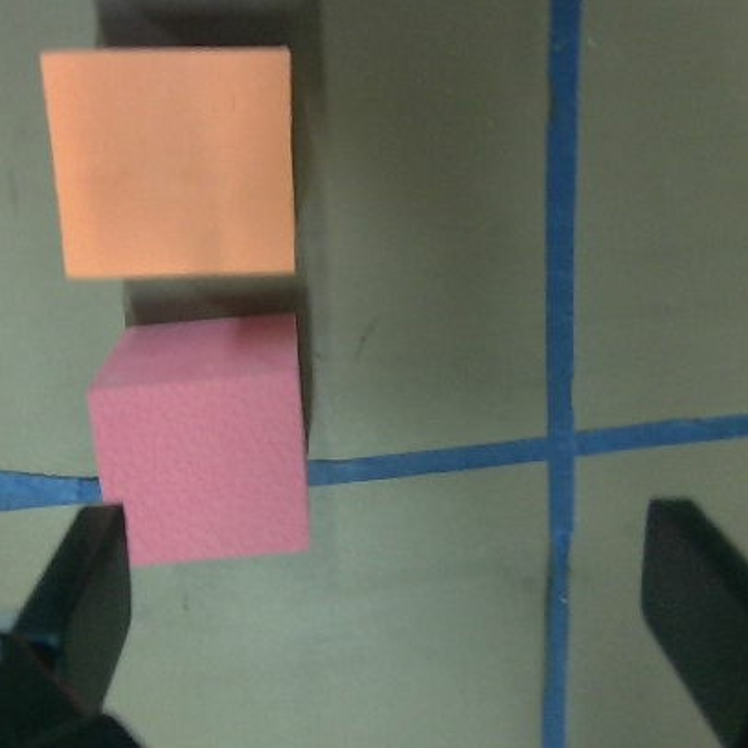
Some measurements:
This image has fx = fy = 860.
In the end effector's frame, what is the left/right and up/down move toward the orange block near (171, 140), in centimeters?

Go 5.1 cm left and 6.6 cm up.

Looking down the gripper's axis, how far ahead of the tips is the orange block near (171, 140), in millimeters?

About 72 mm.

